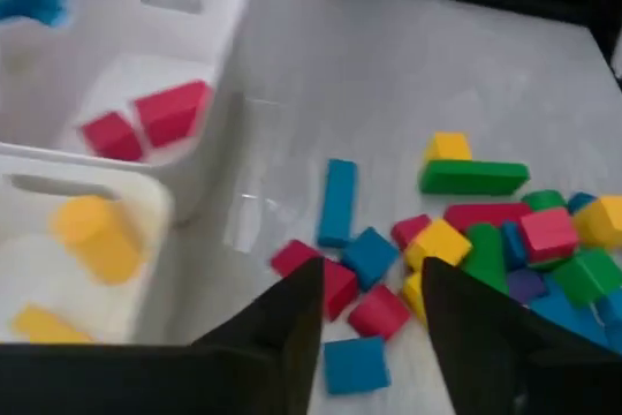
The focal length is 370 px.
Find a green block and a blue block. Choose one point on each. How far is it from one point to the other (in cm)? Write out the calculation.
Green block: pixel (452, 176), depth ≈ 31.2 cm
Blue block: pixel (356, 372), depth ≈ 22.7 cm
Offset across the image ≈ 15.4 cm
Depth offset = 31.2 - 22.7 = 8.5 cm
Distance = sqrt(offset across the image^2 + depth offset^2) = sqrt(15.4^2 + 8.5^2) = 17.6 cm
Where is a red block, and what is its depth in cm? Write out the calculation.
Location: (379, 316)
Edge pixels: (359, 334), (397, 297)
Size in pixels = sqrt((397 - 359)^2 + (334 - 297)^2) = 53 px
Real size ≈ 3.6 cm
Distance from the camera = focal length * real size / size in pixels = 370 * 3.6 / 53 = 25.1 cm
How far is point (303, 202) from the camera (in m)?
0.31
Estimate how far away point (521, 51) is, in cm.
47.7
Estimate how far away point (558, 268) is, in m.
0.28
